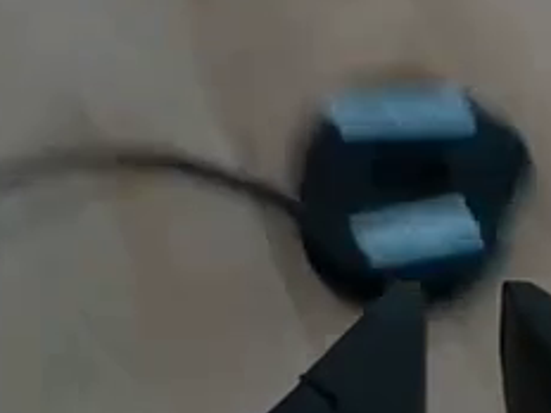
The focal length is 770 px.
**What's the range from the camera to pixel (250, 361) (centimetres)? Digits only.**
23.4

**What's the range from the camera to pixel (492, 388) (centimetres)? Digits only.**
22.1

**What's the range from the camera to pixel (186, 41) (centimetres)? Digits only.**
29.0

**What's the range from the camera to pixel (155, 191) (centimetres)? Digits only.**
26.4

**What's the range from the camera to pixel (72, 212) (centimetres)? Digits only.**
26.4

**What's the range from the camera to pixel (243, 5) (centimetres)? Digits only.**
29.5

